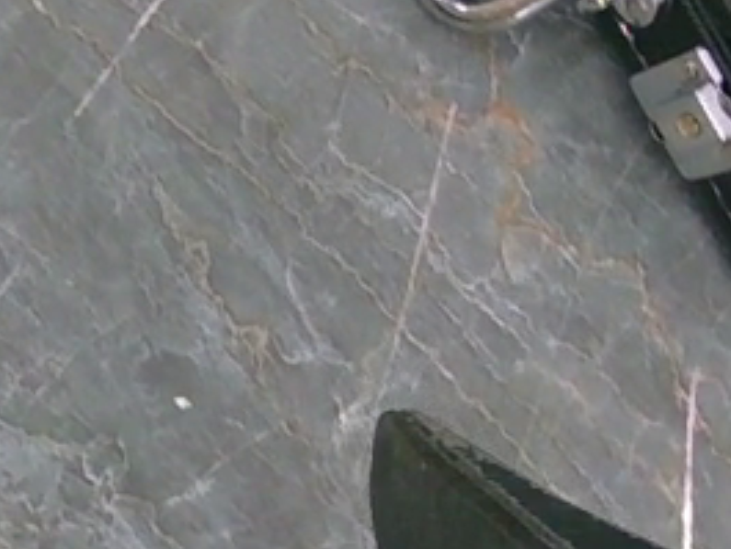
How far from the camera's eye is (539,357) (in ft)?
0.990

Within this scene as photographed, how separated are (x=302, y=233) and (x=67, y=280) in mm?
56

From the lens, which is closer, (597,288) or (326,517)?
(326,517)

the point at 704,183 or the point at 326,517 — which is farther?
the point at 704,183

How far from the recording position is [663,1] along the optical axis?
0.282 metres

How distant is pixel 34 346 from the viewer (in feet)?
0.840

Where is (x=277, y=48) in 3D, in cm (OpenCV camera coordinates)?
(-2.2, -5.3, 28.4)

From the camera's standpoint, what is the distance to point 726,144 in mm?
288

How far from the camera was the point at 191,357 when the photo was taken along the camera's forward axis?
0.269 m

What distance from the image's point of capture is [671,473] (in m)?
0.312

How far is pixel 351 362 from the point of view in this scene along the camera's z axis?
284 mm

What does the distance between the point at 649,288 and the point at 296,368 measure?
0.304 ft

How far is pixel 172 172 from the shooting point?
0.891ft

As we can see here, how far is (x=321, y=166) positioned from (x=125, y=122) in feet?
0.156

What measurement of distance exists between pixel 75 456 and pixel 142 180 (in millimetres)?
64

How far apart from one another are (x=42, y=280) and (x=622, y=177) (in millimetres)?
145

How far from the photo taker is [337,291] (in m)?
0.284

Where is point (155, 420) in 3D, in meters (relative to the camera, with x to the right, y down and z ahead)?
(-0.047, 0.033, 0.265)

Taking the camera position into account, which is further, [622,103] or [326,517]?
[622,103]

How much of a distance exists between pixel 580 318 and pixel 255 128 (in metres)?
0.092

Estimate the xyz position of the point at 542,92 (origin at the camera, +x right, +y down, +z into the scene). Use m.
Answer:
(0.041, -0.044, 0.308)
